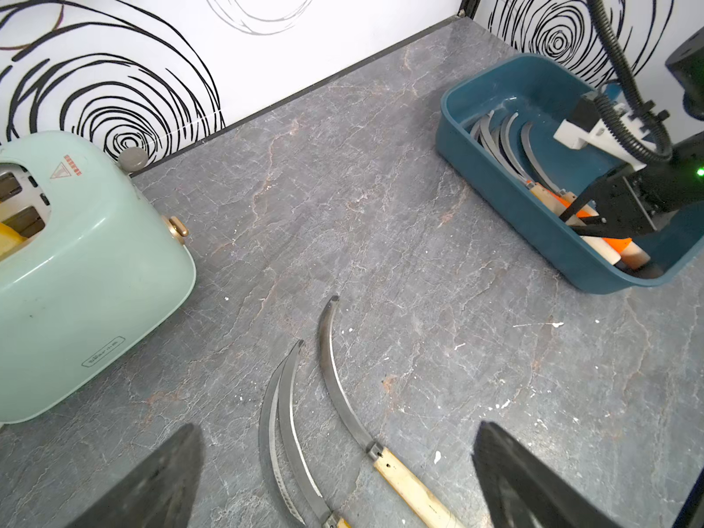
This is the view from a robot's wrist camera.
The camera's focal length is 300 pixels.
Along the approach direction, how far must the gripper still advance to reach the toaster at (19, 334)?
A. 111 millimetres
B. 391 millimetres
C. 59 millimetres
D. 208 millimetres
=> A
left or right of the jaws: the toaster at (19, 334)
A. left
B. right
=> A
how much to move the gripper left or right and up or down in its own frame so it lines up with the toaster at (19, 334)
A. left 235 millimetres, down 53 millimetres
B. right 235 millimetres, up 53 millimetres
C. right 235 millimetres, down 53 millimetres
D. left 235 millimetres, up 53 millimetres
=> A
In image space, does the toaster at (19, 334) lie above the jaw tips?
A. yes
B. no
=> A
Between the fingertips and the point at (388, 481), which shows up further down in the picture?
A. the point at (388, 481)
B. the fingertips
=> A
